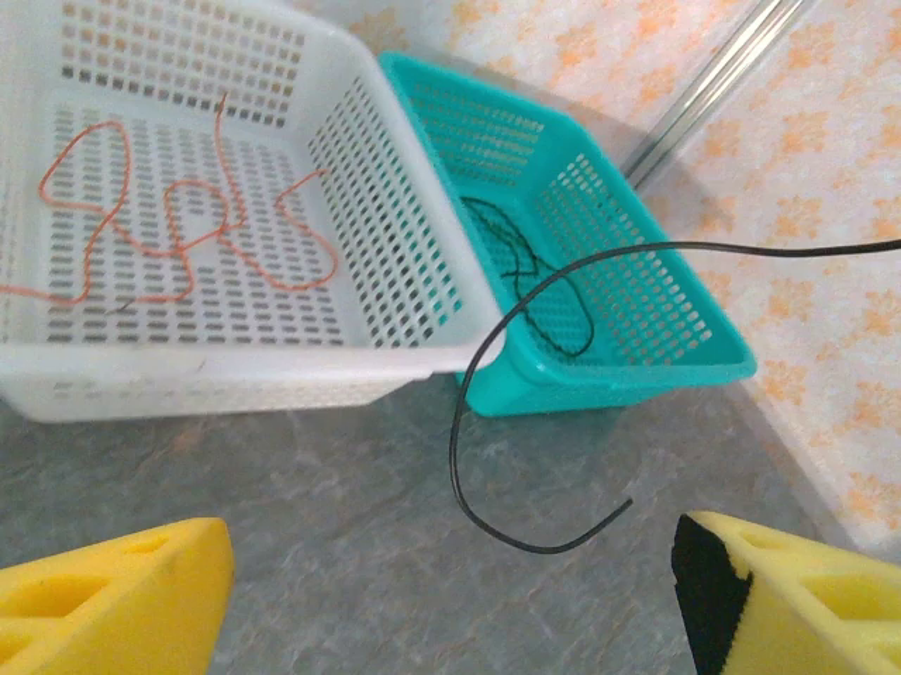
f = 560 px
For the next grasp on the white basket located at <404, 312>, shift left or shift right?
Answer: Left
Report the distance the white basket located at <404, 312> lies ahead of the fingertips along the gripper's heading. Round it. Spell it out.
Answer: Ten inches
